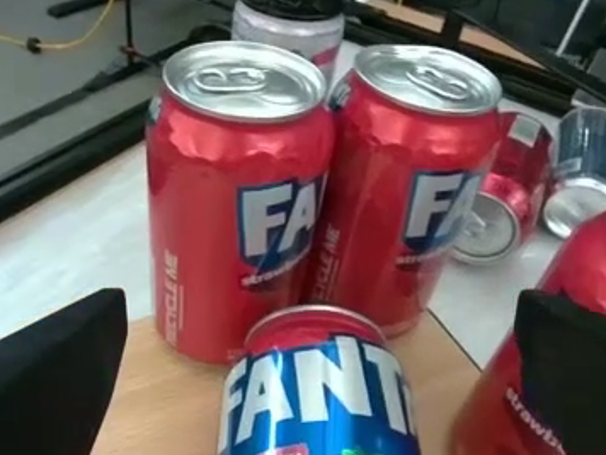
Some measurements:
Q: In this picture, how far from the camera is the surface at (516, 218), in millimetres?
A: 349 millimetres
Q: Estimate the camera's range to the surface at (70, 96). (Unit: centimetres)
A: 206.9 centimetres
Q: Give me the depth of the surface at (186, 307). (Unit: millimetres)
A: 210 millimetres
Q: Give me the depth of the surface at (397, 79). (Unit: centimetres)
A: 20.0 centimetres
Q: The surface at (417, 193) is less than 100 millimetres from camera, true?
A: Nope
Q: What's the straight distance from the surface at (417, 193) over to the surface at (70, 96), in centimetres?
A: 215.2 centimetres
